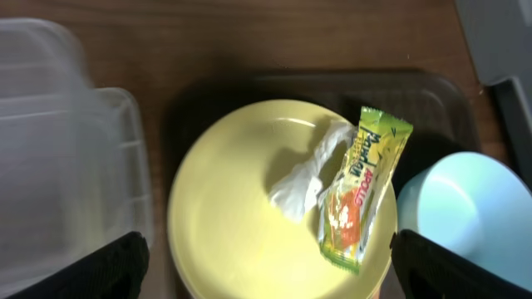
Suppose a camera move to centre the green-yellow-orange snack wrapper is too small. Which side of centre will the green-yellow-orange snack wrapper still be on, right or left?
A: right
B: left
A
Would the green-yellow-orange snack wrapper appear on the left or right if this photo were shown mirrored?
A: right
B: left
B
